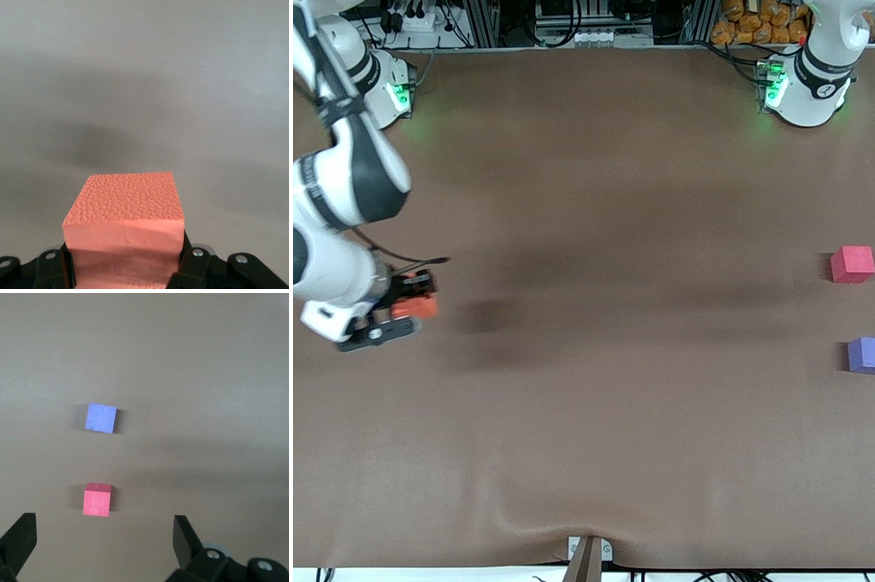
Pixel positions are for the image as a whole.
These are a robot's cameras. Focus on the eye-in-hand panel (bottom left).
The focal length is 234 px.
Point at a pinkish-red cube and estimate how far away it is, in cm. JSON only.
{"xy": [97, 499], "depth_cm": 53.5}
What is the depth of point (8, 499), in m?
0.593
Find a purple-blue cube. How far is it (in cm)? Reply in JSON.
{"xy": [101, 417], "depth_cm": 51.6}
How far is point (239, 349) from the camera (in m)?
0.561
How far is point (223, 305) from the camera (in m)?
0.549
